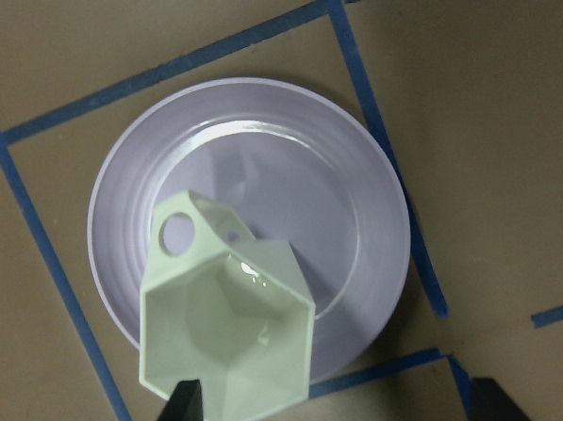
(1) Tell me which way, left or right, the TCP should go for the plate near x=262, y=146. Format: JSON
Solution: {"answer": "left"}
(2) Estimate the distance between the camera and the plate. I need it in cm. Format: JSON
Solution: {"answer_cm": 28.2}
(3) Give the up/down error between the gripper's forward axis and the plate, measured in the wrist camera view. I need it in cm. Format: JSON Positive means down.
Solution: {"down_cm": -9.6}
